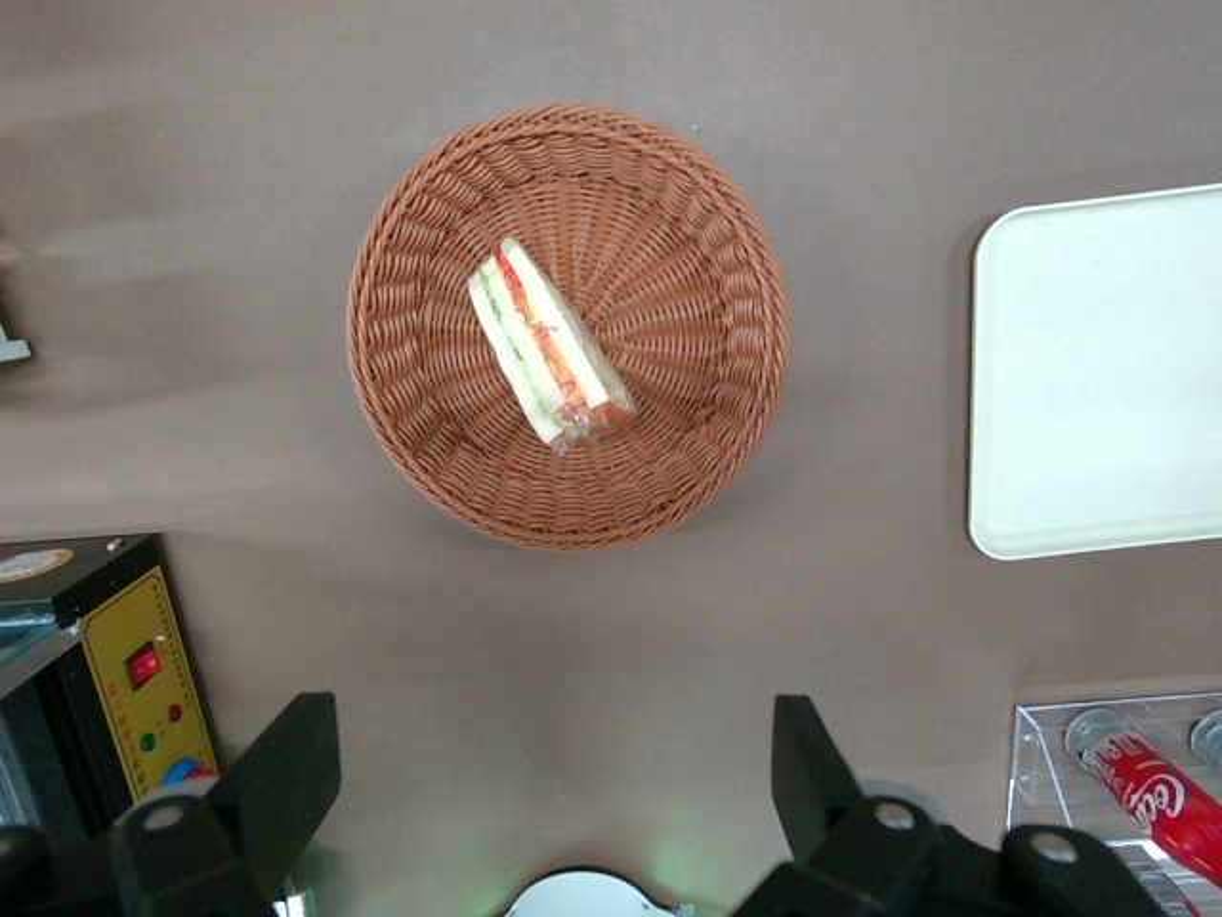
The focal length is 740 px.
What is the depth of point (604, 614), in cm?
60.9
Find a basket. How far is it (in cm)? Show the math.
Location: (631, 218)
Opposite edges: (568, 106), (568, 549)
Span in pixels = 549 − 106 = 443 px
Physical span ≈ 28.9 cm
Distance from the camera = focal length × physical span / span in pixels = 740 × 28.9 / 443 = 48.3 cm
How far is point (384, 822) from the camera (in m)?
0.673
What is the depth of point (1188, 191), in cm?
50.7
